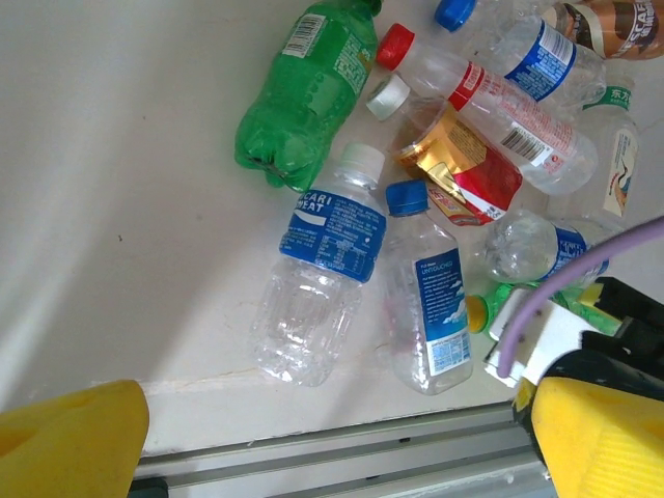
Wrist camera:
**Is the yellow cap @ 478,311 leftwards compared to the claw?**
no

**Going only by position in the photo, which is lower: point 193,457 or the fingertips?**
In the photo, point 193,457 appears lower than the fingertips.

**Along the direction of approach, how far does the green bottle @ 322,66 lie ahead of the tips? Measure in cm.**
Estimated 19.7 centimetres.

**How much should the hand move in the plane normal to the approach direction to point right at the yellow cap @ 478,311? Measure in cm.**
The in-plane displacement from the gripper axis to the yellow cap @ 478,311 amounts to 11.7 centimetres right and 11.9 centimetres down.

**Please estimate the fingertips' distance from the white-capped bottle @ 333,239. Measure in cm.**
Something like 16.4 centimetres.

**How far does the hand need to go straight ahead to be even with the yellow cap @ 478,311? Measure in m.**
It's 0.210 metres.

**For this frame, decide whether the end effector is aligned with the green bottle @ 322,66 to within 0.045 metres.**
no

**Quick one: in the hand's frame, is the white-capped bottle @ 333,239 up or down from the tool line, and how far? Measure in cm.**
Shift 3.2 centimetres down.

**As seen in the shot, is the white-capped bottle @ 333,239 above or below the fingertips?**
The white-capped bottle @ 333,239 appears above the fingertips in the shot.

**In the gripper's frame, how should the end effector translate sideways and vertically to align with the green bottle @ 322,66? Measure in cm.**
The gripper should go 0.9 centimetres left and 6.5 centimetres up.

